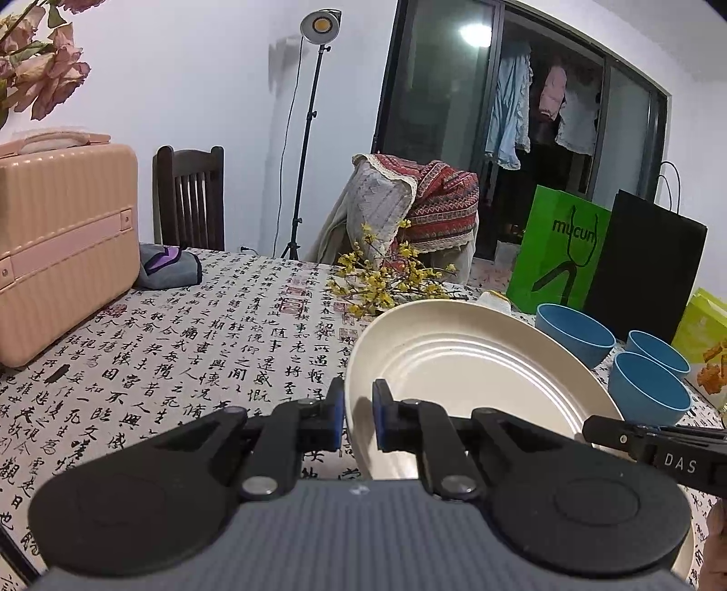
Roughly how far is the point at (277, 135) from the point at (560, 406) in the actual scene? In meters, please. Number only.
1.976
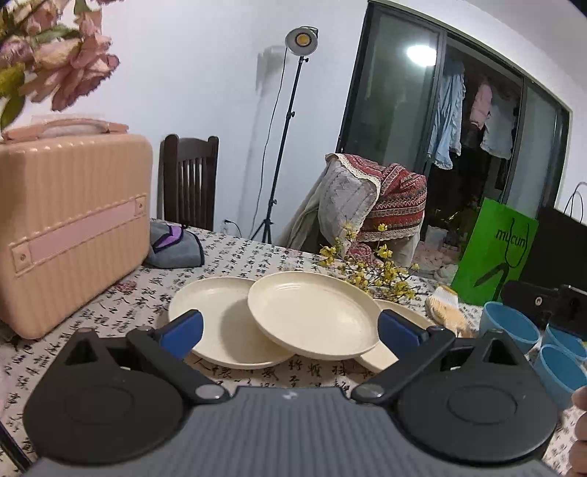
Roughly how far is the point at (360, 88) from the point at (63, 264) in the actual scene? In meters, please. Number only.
2.093
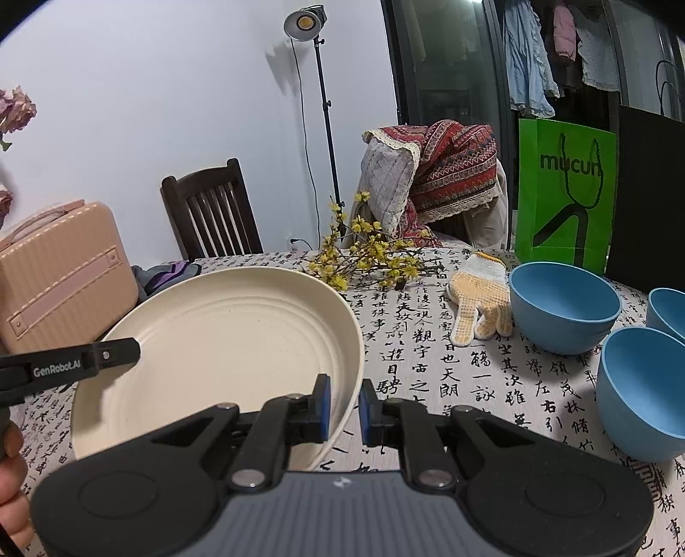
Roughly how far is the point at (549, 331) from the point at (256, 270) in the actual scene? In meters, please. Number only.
0.291
